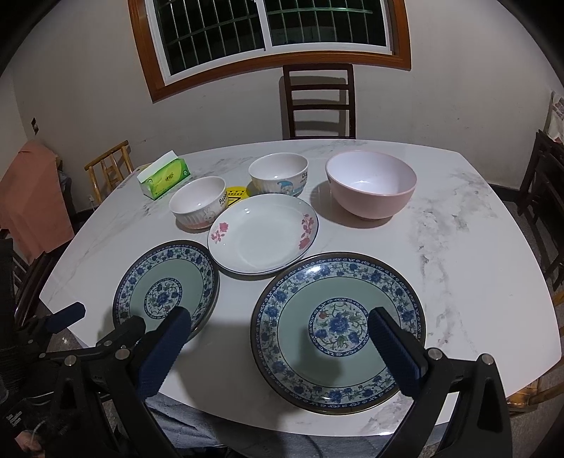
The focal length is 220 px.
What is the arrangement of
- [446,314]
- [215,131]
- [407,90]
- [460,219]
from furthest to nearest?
[215,131]
[407,90]
[460,219]
[446,314]

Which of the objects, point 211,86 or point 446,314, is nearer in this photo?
point 446,314

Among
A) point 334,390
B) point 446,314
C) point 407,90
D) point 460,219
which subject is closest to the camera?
point 334,390

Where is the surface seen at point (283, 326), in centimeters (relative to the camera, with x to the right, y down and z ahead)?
(0.6, 9.4, 23.6)

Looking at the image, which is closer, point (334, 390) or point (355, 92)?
point (334, 390)

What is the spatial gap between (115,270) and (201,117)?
1.108 meters

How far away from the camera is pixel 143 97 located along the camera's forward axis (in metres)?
0.961

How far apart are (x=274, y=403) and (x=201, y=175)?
1.836 ft

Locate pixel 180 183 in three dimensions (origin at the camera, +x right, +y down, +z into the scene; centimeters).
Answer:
(-27.6, -17.0, 55.0)

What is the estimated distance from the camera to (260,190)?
1.277 feet

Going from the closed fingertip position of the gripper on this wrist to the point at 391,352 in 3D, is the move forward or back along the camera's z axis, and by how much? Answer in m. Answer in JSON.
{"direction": "back", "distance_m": 0.050}

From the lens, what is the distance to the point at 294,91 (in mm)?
956

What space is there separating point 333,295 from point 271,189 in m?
0.212

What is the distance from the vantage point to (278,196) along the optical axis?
371mm

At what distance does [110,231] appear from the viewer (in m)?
0.459

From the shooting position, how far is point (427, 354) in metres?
0.063

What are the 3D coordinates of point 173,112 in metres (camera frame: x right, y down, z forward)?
(-0.660, -0.825, 1.056)

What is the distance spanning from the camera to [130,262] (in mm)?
359

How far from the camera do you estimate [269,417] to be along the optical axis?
0.560 feet

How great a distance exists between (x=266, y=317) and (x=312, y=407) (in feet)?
0.376

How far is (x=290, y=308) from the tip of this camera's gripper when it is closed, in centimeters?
12.8

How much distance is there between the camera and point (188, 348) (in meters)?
0.235

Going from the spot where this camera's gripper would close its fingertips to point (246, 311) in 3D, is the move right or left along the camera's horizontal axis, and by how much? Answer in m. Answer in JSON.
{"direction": "left", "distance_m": 0.041}

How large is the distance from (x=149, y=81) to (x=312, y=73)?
3.239 ft

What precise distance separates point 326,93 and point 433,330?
3.870ft

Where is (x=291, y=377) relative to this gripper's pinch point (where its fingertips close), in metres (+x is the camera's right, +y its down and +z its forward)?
(0.012, 0.099, 0.061)

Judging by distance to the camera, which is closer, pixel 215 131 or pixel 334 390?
pixel 334 390
